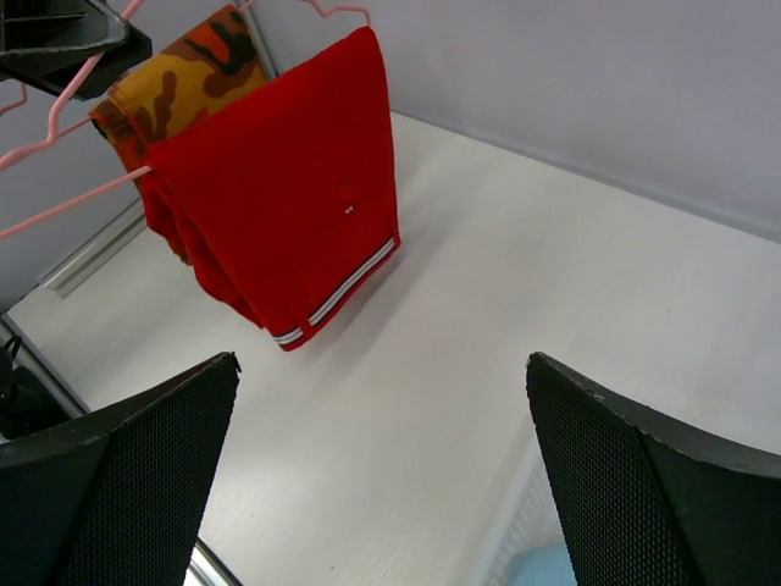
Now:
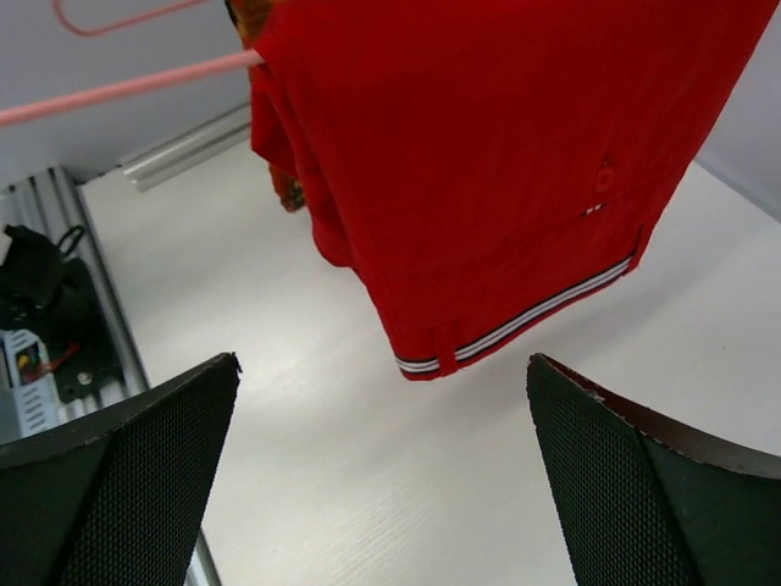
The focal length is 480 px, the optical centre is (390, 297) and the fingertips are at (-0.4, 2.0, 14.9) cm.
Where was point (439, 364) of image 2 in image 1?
[302, 331]
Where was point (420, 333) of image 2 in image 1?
[281, 310]
